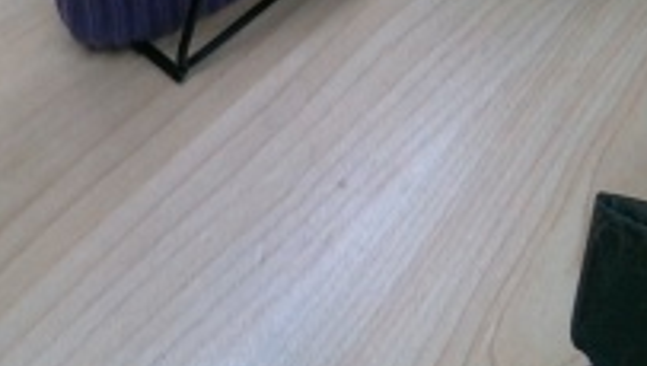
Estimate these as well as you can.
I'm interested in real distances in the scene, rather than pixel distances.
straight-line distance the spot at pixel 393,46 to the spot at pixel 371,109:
2.7 cm
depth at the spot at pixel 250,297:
19.1 cm
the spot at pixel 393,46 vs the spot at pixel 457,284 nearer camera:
The spot at pixel 457,284
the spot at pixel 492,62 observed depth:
23.9 cm
